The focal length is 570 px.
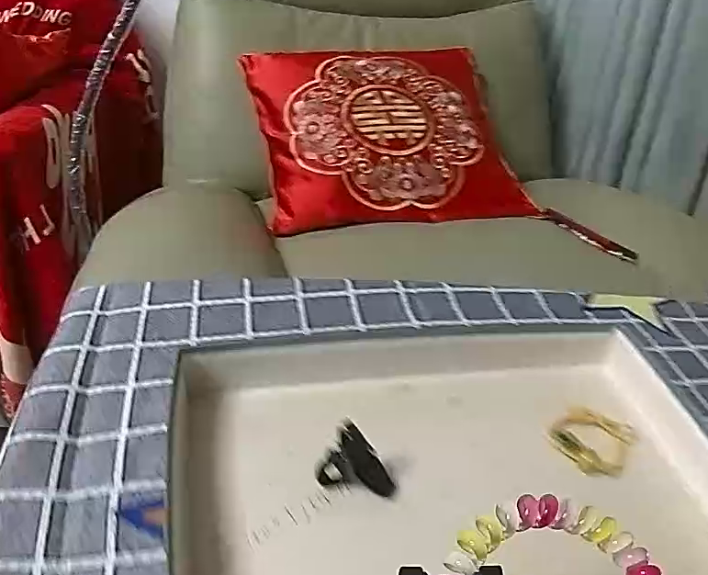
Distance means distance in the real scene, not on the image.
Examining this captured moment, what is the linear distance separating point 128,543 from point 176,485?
1.60 inches

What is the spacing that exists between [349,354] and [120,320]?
0.180 meters

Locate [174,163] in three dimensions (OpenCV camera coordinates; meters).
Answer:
(-0.336, -0.244, 1.011)

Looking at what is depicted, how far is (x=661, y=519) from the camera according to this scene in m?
0.252

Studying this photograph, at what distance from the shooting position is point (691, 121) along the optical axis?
932 millimetres

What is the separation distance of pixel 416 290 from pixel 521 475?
0.646ft

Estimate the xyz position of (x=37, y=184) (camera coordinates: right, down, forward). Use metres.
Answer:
(-0.445, -0.171, 0.706)

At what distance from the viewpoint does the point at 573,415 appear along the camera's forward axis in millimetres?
323

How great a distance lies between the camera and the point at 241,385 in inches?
12.70

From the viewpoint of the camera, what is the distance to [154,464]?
277mm

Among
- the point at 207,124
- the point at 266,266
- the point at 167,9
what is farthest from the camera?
the point at 167,9

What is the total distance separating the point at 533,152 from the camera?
44.45 inches

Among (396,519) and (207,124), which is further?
(207,124)

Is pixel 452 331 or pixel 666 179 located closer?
pixel 452 331

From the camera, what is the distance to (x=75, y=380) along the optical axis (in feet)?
1.083

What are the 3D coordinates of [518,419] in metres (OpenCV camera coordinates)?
(0.096, 0.076, 0.316)

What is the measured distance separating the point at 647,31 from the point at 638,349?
92.3cm

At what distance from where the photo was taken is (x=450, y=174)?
853mm

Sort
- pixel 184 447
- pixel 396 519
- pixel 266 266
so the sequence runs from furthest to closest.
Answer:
1. pixel 266 266
2. pixel 184 447
3. pixel 396 519

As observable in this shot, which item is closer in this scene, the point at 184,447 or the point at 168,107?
the point at 184,447

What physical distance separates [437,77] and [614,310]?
2.043 feet

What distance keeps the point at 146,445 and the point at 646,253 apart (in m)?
0.748

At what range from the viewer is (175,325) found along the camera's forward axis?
391 mm
